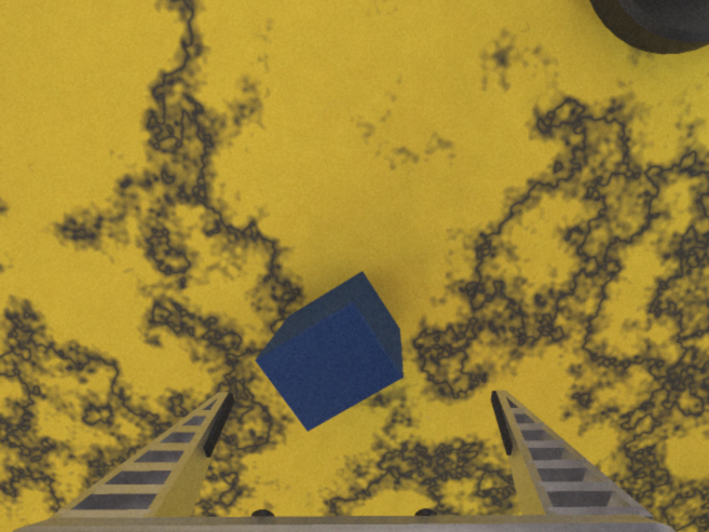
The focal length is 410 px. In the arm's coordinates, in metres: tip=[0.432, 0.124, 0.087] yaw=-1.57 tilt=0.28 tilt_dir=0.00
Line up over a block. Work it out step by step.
Block: pixel (333, 352)
Going straight down, the gripper lands at: (366, 363)
Error right in the image ≈ -0.013 m
Error up in the image ≈ 0.005 m
Image right, in the arm's axes = (cos(yaw), sin(yaw)) = (cos(-1.57), sin(-1.57)) = (0.001, -1.000)
Image up, in the arm's axes = (-sin(yaw), cos(yaw)) = (1.000, 0.001)
Move = error right × image right + error up × image up = -0.013 × (0.001, -1.000) + 0.005 × (1.000, 0.001) = (0.005, 0.013) m
Goal = tip + move = (0.432, 0.124) + (0.005, 0.013) = (0.437, 0.137) m
Length of the move = √(0.005² + 0.013²) = 0.014 m
Lined up before moving (within 0.02 m)? 0.014 < 0.02, so yes
